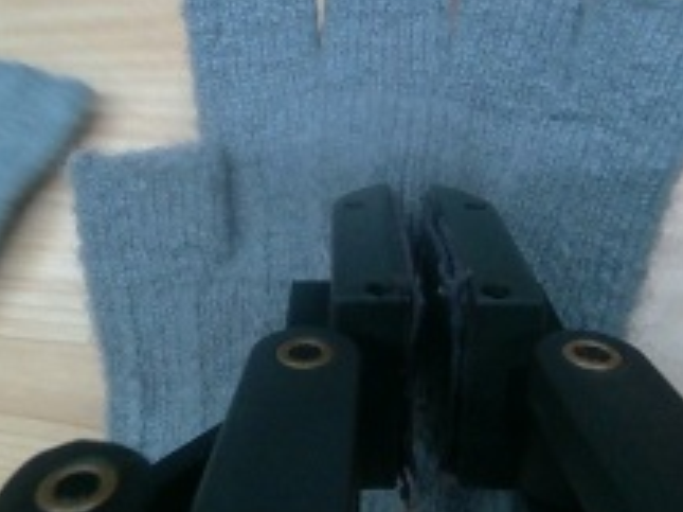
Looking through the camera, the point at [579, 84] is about 4.0 in away.
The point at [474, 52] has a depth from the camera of 4.2 in.
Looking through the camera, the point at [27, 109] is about 8.1 in away.
